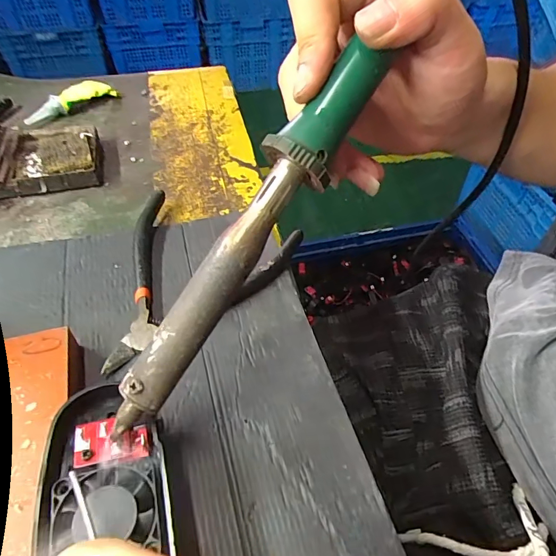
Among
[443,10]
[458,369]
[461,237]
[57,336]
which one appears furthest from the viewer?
[461,237]

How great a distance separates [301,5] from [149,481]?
210 millimetres

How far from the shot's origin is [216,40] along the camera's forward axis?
1.713 metres

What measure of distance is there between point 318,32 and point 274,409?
0.183 m

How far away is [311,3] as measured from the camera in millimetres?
178

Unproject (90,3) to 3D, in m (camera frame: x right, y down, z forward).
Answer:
(-0.661, -0.964, 1.495)

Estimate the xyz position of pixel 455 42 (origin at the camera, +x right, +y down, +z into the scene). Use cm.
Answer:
(7.5, -9.9, 18.0)

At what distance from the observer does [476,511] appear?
0.869 ft

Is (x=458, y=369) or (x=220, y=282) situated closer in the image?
(x=220, y=282)

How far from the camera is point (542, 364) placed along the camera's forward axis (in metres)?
0.297

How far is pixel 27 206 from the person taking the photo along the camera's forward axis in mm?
340

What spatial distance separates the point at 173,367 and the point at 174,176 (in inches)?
9.20

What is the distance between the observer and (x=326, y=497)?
20.2cm

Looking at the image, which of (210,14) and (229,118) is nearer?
(229,118)

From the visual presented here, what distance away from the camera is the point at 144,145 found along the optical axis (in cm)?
39.9

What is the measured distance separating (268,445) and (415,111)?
186 mm

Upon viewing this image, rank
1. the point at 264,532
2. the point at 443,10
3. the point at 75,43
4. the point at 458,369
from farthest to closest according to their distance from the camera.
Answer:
the point at 75,43 > the point at 458,369 > the point at 264,532 > the point at 443,10

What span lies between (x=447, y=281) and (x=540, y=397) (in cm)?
12.8

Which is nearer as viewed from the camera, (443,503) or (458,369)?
(443,503)

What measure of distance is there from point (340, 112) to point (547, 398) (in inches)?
9.33

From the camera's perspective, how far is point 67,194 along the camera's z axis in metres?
0.347

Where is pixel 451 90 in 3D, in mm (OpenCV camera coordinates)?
(80, -87, 196)

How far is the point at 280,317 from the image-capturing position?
10.76 inches
